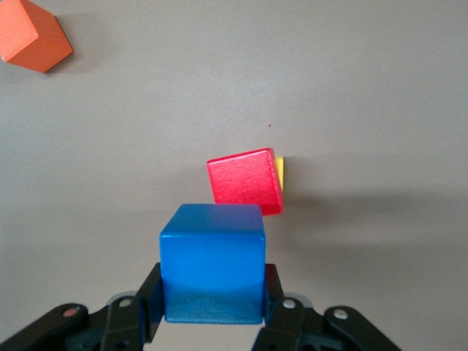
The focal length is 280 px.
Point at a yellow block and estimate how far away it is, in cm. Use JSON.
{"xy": [281, 161], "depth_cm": 28.1}
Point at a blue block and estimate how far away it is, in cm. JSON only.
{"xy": [212, 244], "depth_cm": 13.3}
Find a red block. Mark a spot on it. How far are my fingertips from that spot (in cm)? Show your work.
Where the fingertips would meet: pixel (217, 279), depth ≈ 16.4 cm
Red block: pixel (243, 178), depth ≈ 21.0 cm
Forward = object depth - fingertip depth = 21.0 - 16.4 = 4.6 cm
Right of the fingertips ≈ 1.6 cm
Down from the fingertips ≈ -5.8 cm
Total distance = sqrt(forward^2 + right^2 + down^2) = sqrt(4.6^2 + 1.6^2 + (-5.8)^2) = 7.6 cm
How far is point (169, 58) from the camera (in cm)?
30.9
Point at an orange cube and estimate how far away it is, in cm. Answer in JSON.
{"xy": [34, 43], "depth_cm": 28.8}
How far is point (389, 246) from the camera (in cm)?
29.0
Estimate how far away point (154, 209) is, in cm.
33.1
